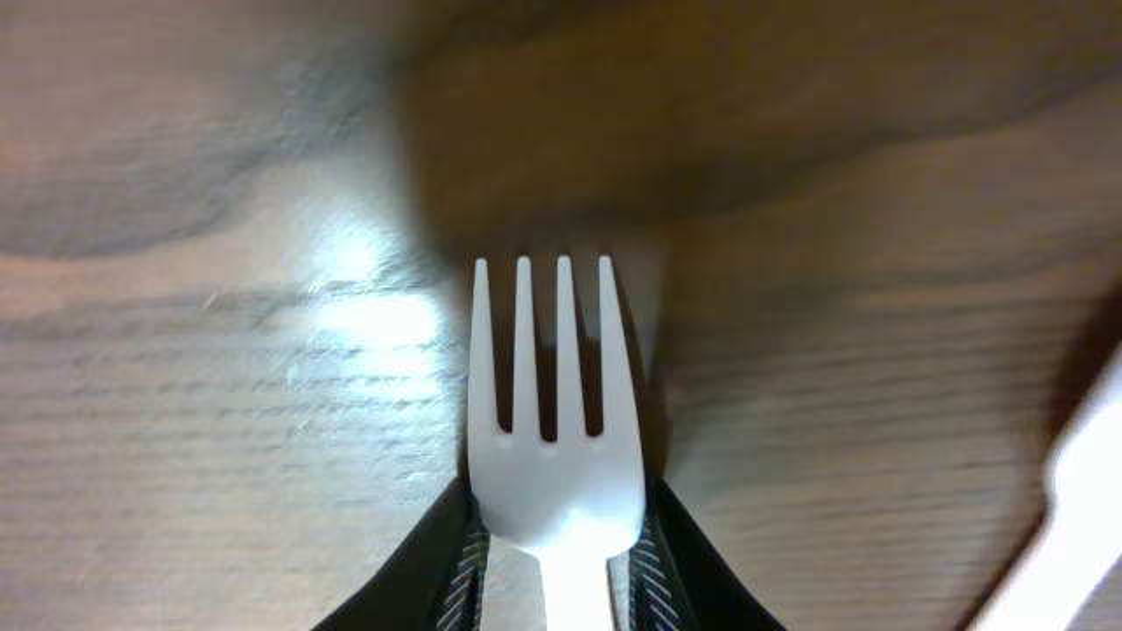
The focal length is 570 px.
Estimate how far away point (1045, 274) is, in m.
0.070
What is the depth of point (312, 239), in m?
0.071
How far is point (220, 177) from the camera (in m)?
0.067
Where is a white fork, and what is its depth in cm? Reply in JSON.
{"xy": [558, 489], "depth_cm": 8.2}
